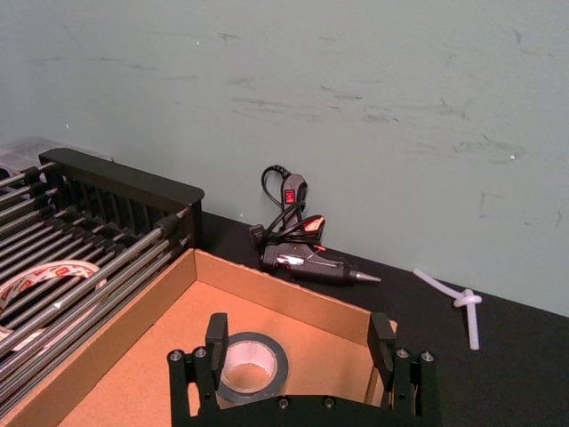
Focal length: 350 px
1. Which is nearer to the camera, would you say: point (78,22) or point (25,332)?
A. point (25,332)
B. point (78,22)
A.
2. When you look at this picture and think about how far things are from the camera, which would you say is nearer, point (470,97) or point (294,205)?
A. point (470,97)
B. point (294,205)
A.
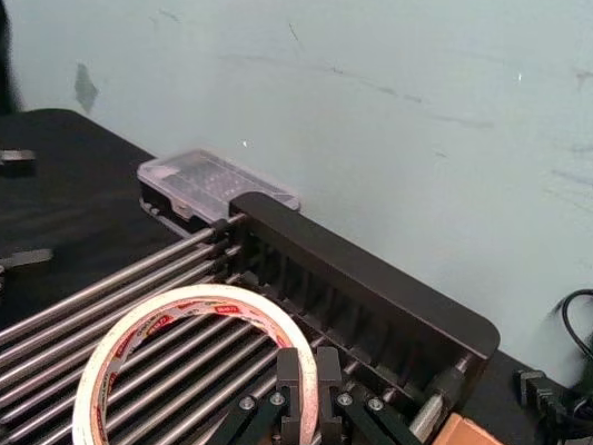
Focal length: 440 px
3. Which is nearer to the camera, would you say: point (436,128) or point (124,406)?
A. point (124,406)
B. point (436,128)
A.
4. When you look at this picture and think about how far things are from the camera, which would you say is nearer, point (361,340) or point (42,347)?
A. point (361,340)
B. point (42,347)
B.
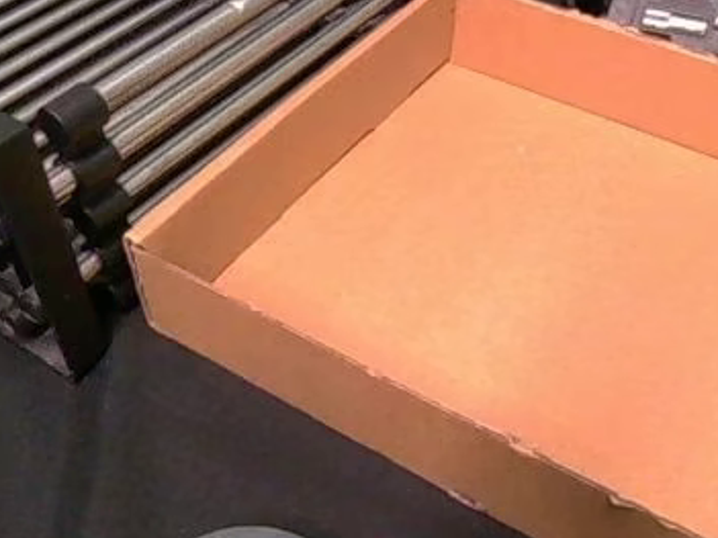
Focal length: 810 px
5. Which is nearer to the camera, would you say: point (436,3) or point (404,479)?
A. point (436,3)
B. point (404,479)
B.
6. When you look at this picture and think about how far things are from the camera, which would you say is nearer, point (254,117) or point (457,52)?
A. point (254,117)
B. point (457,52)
A.
